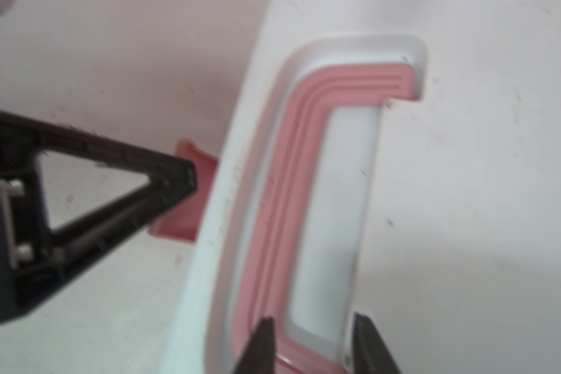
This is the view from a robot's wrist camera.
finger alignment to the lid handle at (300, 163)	Left: 0 cm and up: 2 cm
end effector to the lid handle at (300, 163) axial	6 cm
